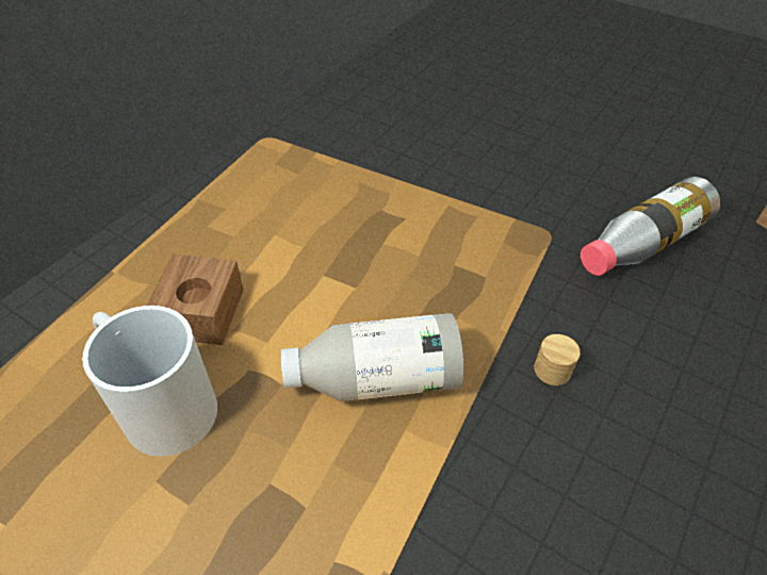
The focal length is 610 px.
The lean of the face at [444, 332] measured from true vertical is 84°.
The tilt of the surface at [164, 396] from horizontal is 90°.
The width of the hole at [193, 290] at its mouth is 29 mm.
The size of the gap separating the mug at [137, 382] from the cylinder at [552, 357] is 259 mm.
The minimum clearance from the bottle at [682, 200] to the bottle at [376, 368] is 161 mm.
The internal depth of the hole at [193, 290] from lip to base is 13 mm.
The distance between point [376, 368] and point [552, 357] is 143 mm.
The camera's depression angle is 48°.
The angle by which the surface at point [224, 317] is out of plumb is 0°.
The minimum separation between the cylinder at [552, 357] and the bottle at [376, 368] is 70 mm.
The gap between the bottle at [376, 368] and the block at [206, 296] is 64 mm.
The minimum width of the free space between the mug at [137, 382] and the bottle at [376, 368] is 55 mm.
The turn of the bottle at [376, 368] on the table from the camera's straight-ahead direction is 81°.
